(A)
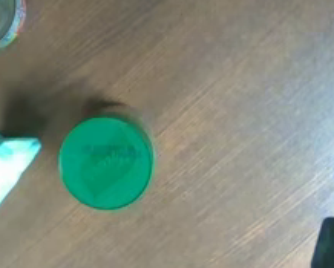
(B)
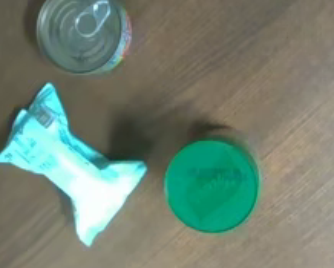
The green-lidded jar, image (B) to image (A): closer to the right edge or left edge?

Left edge

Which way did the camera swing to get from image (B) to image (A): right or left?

Right

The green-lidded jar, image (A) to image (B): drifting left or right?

Right

